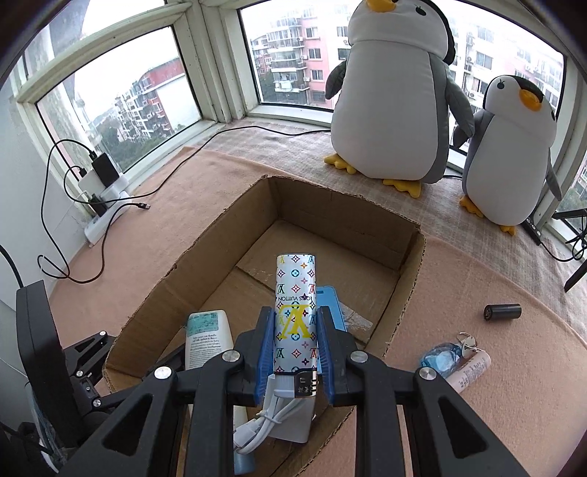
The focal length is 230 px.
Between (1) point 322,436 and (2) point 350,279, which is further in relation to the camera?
(2) point 350,279

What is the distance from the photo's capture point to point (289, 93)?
1.430 feet

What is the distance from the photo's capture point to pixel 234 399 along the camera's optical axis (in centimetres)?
6.3

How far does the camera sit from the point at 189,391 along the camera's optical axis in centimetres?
6.1

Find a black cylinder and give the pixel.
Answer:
(502, 312)

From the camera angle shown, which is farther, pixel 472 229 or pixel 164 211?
pixel 164 211

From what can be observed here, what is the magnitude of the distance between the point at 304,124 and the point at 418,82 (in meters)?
0.297

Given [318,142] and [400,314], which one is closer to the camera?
[400,314]

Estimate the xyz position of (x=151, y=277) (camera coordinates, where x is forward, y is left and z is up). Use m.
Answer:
(0.250, 0.185, -0.029)

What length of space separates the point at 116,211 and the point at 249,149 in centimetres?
29.0

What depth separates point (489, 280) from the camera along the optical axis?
18.7cm

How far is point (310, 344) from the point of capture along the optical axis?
0.347 feet

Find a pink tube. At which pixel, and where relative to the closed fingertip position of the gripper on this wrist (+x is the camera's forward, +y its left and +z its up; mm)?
(471, 370), offset (-1, -149, -61)

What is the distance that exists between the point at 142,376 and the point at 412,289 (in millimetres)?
254

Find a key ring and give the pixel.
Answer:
(440, 357)

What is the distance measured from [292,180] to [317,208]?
0.037 metres

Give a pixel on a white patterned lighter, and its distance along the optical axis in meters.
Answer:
(295, 312), 0.113 meters

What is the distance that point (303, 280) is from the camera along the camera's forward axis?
0.123 metres

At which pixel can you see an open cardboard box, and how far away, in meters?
[407, 293], 0.138 meters

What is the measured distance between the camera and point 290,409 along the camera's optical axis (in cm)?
11.7

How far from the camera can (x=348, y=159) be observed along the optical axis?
29.5cm

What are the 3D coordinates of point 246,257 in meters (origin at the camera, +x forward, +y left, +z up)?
(0.238, 0.052, -0.003)
